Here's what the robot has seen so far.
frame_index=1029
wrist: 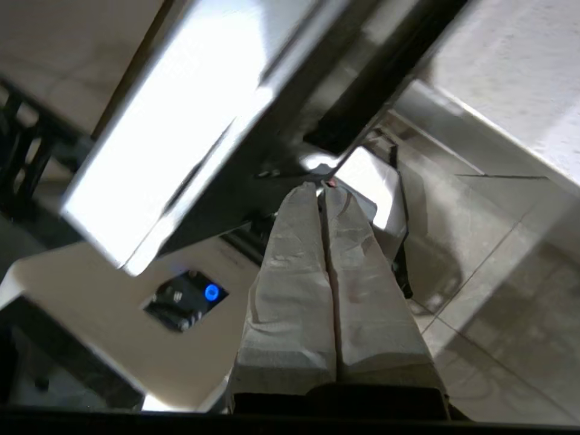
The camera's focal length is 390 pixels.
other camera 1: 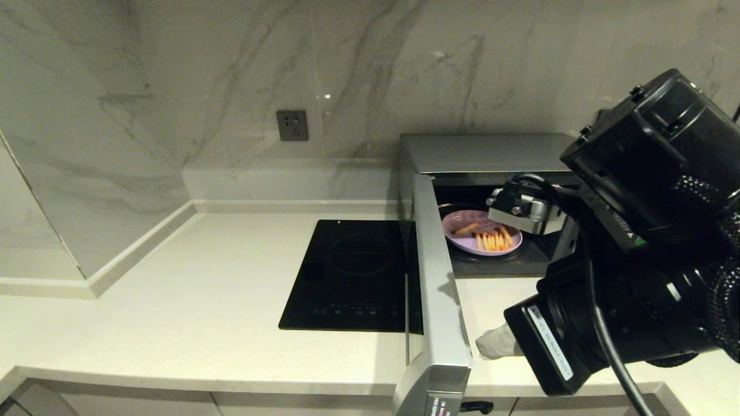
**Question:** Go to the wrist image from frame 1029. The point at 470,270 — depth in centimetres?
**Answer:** 116.4

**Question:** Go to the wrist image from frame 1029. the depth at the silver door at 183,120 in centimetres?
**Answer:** 9.1

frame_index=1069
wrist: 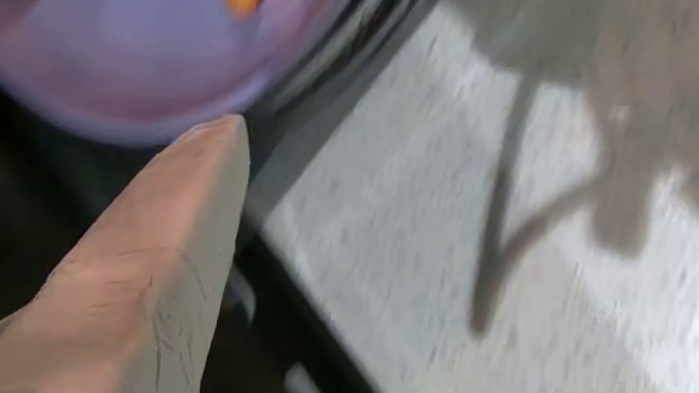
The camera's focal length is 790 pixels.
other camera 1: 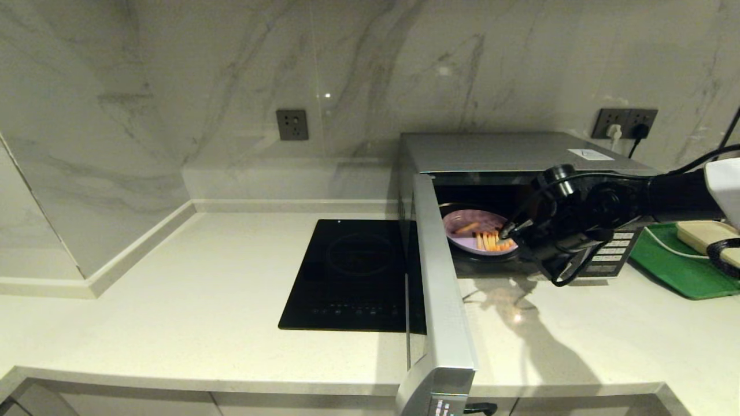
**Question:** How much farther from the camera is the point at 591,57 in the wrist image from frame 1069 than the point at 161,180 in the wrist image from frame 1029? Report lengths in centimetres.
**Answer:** 11.8

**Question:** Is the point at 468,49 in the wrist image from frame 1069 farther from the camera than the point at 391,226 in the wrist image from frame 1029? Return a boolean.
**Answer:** false

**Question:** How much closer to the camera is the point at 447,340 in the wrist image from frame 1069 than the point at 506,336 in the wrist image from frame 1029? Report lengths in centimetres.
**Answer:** 90.1

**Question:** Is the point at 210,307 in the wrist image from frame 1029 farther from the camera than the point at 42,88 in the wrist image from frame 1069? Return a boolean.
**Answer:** true

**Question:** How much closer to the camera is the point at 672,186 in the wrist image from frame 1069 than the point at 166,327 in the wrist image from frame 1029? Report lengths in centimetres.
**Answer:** 4.0

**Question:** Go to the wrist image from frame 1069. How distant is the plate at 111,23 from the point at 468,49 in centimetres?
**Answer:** 10.1

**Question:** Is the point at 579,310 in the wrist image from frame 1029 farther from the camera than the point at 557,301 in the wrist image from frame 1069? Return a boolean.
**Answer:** true

